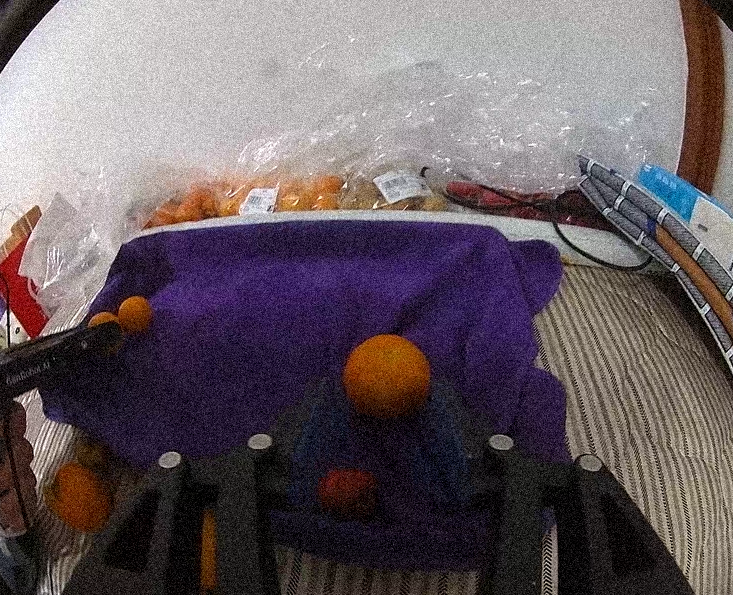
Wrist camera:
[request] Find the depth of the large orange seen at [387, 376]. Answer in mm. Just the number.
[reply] 129
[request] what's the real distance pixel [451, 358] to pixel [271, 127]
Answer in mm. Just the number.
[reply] 366
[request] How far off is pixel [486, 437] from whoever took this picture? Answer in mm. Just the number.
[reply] 75
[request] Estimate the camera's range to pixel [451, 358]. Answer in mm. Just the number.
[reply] 162
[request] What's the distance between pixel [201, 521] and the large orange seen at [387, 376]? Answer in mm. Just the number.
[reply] 94
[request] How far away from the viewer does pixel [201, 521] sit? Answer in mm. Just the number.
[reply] 55
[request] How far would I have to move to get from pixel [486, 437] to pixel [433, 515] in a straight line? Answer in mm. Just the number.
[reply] 57
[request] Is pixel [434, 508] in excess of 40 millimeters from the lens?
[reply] Yep
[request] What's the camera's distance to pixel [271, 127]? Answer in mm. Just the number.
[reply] 352
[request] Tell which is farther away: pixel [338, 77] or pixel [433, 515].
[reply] pixel [338, 77]
